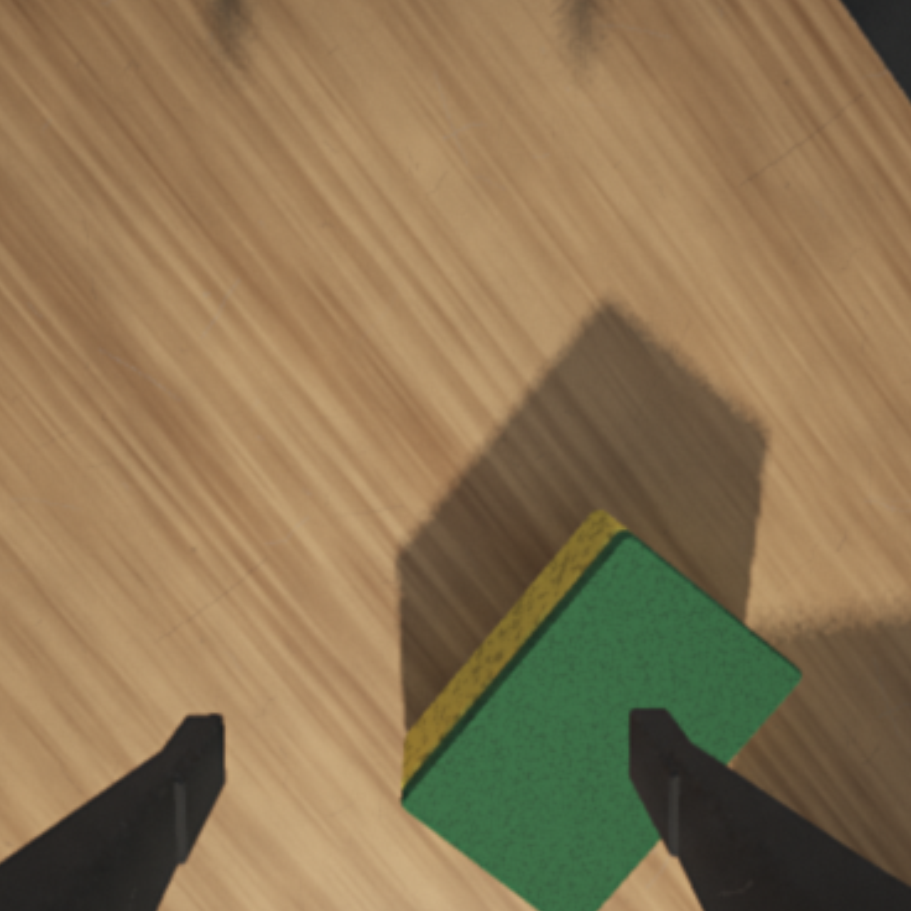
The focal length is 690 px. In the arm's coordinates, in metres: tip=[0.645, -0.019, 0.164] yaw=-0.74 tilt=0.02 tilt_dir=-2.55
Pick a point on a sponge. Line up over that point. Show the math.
Sponge: at (563, 719)
Spot straight below the gripper: (428, 602)
Error right in the picture ≈ 0.035 m
Error up in the picture ≈ -0.019 m
Picture right, in the arm's axes = (cos(yaw), sin(yaw)) = (cos(-0.74), sin(-0.74)) = (0.738, -0.674)
Picture up, in the arm's axes = (-sin(yaw), cos(yaw)) = (0.674, 0.738)
Move = error right × picture right + error up × picture up = 0.035 × (0.738, -0.674) + (-0.019) × (0.674, 0.738) = (0.013, -0.038) m
Target = tip + move = (0.645, -0.019) + (0.013, -0.038) = (0.658, -0.057) m
Length of the move = √(0.013² + (-0.038)²) = 0.040 m
Lined up already (within 0.02 m)? 0.040 ≥ 0.02, so no
